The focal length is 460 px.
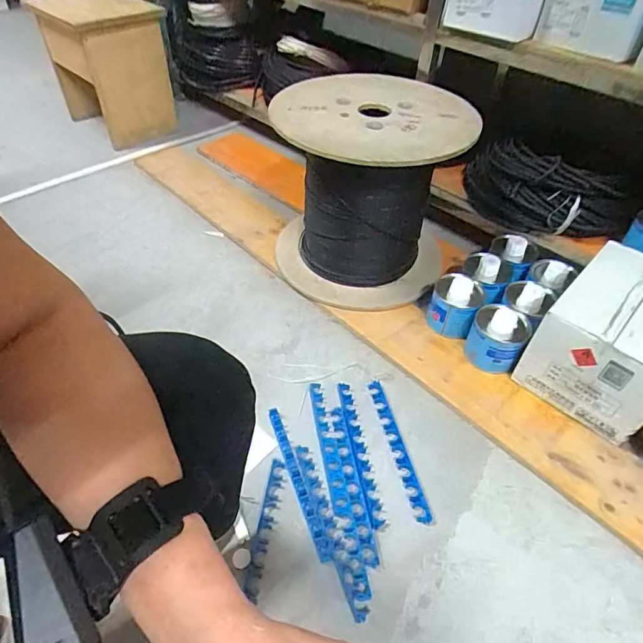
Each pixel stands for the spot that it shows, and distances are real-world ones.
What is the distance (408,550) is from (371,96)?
30.86 inches

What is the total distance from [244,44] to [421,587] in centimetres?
151.4

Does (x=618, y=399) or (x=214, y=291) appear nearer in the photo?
(x=618, y=399)

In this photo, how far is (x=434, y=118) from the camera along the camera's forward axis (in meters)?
0.840

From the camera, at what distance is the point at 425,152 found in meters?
0.729

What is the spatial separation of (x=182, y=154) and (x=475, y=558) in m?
1.334

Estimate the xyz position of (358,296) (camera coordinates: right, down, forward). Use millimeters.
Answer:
(78, -53, 986)

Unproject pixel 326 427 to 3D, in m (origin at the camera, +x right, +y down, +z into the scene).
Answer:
(0.008, 0.180, 0.781)

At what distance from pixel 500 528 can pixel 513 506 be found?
42 mm

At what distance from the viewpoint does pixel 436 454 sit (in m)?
0.753

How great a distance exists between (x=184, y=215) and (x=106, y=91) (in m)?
0.523

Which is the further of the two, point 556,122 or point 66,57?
point 66,57

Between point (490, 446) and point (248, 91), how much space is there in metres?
1.259

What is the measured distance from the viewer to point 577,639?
589mm

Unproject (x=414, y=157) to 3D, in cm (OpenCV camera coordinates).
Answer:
(14.8, -26.2, 73.5)

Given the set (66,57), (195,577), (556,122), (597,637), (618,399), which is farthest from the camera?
(66,57)

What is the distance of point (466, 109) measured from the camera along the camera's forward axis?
0.860 m

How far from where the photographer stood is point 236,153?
142.2cm

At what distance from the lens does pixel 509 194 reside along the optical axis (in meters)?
1.015

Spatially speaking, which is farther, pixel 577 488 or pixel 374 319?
pixel 374 319

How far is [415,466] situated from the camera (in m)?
0.742

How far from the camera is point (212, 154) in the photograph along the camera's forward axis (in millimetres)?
1468

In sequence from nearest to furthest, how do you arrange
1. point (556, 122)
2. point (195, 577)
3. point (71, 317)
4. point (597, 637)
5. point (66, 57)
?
point (195, 577)
point (71, 317)
point (597, 637)
point (556, 122)
point (66, 57)
